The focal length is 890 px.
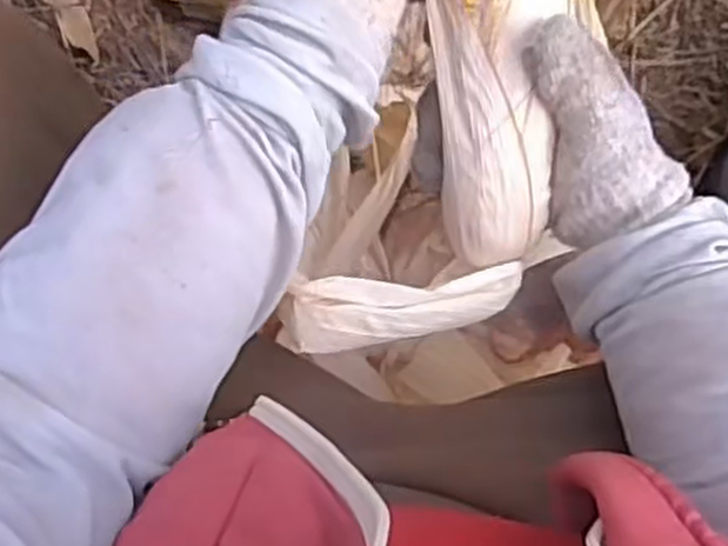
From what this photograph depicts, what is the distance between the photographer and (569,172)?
449 mm

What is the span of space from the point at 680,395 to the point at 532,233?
0.110 metres

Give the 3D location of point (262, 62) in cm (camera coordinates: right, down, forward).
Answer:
(-4.2, -8.5, 36.6)

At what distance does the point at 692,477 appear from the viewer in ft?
1.330

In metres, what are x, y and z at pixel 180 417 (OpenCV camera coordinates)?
(-0.078, 0.061, 0.368)

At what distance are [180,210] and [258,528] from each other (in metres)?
0.143

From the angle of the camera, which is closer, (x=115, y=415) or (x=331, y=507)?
(x=331, y=507)

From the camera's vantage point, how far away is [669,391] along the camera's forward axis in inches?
16.55

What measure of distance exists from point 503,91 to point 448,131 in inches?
1.45

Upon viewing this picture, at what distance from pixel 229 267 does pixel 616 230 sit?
0.200 metres

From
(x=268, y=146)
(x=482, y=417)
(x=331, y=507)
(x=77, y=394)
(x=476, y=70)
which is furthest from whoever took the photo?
(x=482, y=417)

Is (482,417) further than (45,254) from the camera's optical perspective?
Yes

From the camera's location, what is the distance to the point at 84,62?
34.93 inches

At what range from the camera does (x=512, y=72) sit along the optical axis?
41.6 centimetres

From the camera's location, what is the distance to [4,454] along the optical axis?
1.038 feet

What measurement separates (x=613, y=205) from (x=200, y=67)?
21.0 cm

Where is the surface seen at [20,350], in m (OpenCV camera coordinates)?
(-0.134, 0.030, 0.331)

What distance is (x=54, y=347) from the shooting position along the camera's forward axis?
0.334m

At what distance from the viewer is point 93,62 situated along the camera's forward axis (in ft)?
2.909

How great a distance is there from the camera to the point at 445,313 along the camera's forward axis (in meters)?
0.482

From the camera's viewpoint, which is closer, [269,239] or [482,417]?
[269,239]

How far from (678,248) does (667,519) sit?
0.170 m

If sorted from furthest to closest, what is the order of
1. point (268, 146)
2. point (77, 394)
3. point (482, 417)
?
point (482, 417) → point (268, 146) → point (77, 394)
